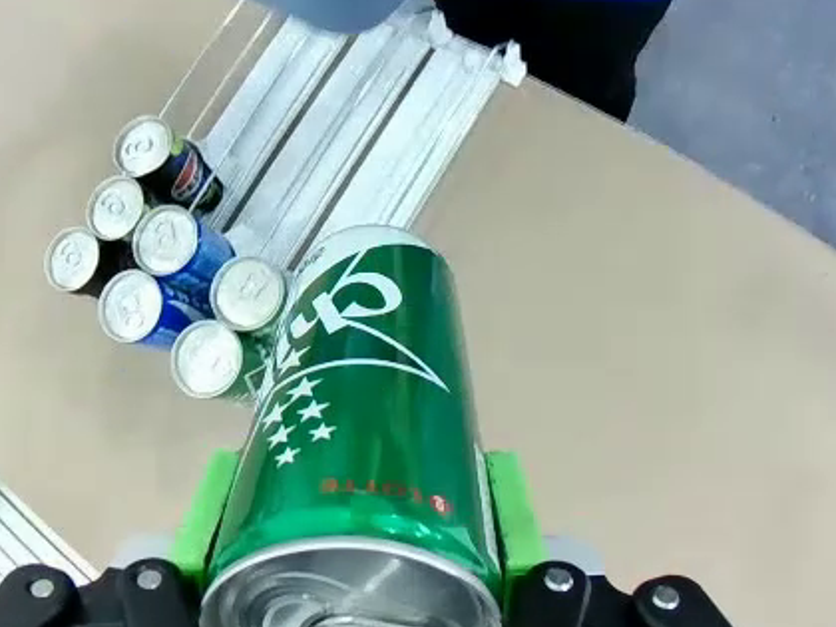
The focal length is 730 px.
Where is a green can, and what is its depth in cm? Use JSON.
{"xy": [353, 596], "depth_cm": 10.3}
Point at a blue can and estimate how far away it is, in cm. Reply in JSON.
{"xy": [140, 311], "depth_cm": 49.7}
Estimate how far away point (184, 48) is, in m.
0.71
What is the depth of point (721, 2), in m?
1.48
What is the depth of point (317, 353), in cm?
14.3
